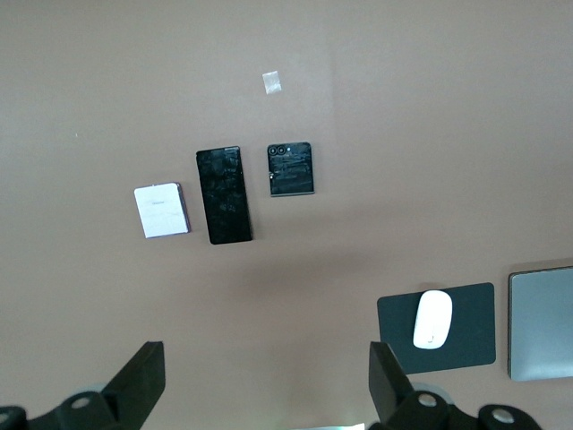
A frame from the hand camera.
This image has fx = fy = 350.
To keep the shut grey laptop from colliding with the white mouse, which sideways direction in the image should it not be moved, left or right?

left

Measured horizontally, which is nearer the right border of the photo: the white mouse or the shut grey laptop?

the shut grey laptop

